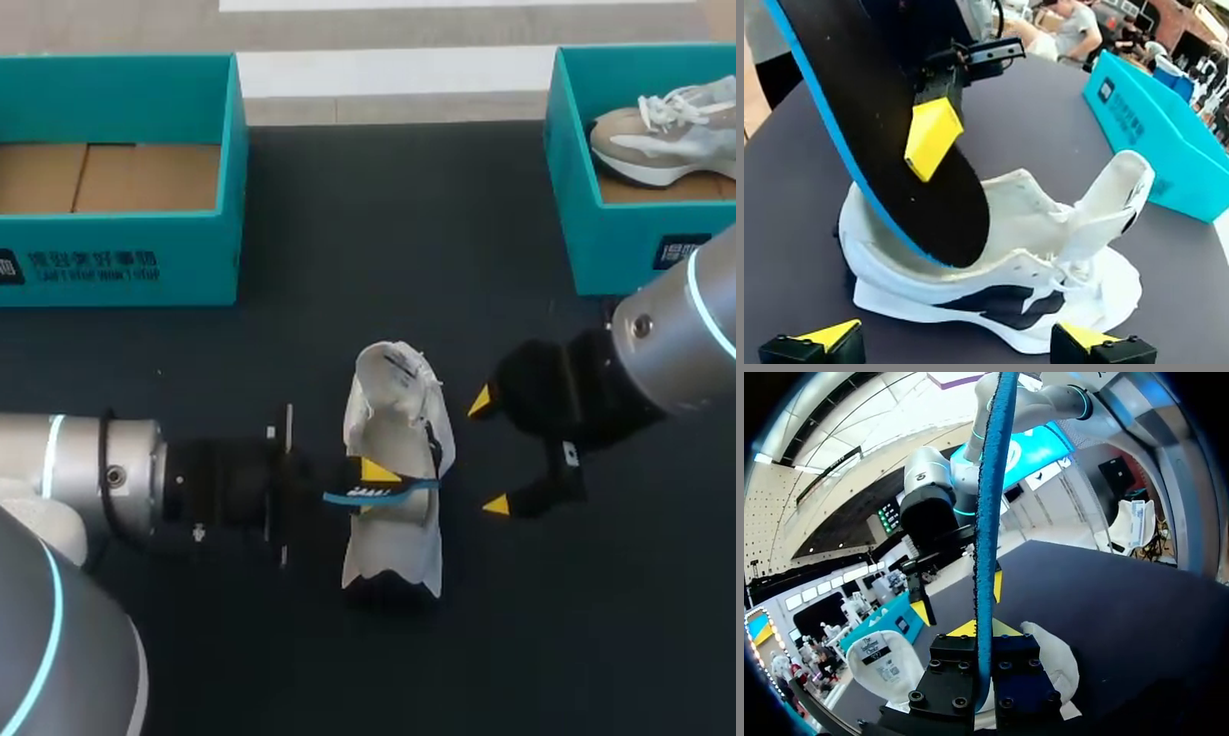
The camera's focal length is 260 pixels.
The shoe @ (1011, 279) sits 151 millimeters from the camera.
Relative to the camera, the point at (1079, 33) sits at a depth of 1541 millimeters.
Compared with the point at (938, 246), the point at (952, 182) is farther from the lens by 34 millimeters.
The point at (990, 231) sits 195 millimeters from the camera.
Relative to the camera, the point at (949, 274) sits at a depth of 157 millimeters.
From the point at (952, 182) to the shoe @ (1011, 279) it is 70 millimeters.
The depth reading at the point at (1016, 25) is 1731 millimeters.
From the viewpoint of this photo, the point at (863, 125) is 94 millimeters away.
